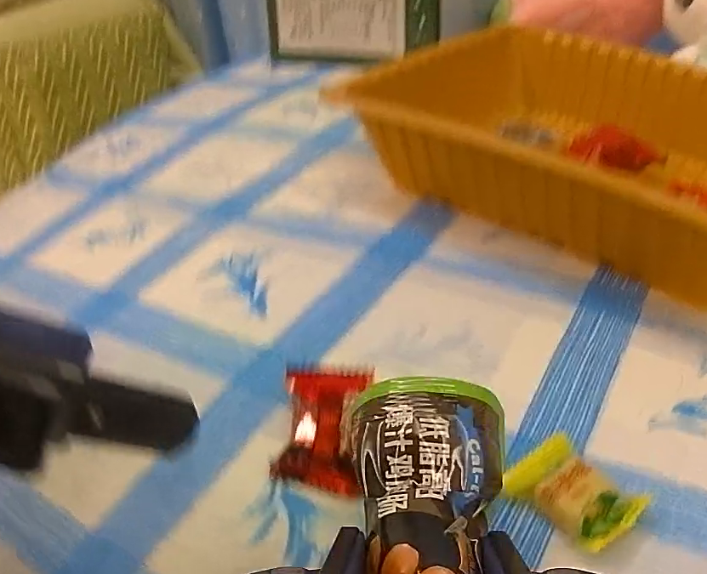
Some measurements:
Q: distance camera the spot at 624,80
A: around 415 millimetres
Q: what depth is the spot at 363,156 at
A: around 443 millimetres
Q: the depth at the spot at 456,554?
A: around 123 millimetres
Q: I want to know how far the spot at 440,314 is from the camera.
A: around 291 millimetres
